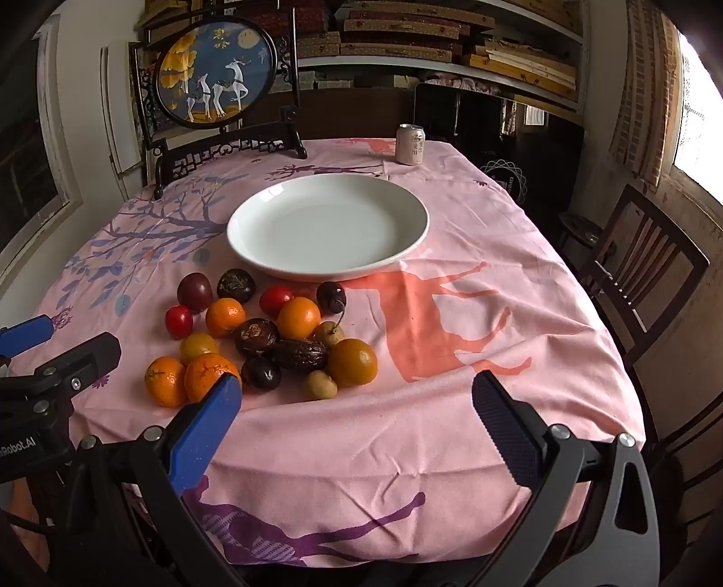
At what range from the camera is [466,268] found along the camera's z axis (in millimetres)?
308

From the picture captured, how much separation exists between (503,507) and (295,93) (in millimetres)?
817

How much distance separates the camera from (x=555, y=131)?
966 millimetres

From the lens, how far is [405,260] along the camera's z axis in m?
0.315

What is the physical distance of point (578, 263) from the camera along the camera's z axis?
3.608 ft

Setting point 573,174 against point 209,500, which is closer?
point 209,500

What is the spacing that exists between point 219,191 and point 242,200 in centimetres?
9.5

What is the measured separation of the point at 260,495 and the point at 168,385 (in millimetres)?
105

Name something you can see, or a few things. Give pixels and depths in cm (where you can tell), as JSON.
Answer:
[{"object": "wooden chair", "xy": [642, 271]}, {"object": "dark stand", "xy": [213, 72]}, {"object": "drink can", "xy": [410, 143], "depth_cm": 54.0}, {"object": "empty white plate", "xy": [253, 258]}]

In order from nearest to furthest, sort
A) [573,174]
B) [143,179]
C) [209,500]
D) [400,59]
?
[209,500], [400,59], [573,174], [143,179]

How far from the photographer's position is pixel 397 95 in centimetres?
103.3

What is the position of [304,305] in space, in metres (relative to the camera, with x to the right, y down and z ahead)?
(-0.045, 0.008, 0.233)

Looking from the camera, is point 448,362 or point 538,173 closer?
point 448,362

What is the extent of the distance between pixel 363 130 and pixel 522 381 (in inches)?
50.58

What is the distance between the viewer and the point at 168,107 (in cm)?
42.4

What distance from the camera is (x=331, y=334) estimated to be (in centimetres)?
22.0

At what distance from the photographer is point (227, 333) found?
228 millimetres

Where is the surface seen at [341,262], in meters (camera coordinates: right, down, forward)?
(-0.018, -0.037, 0.308)
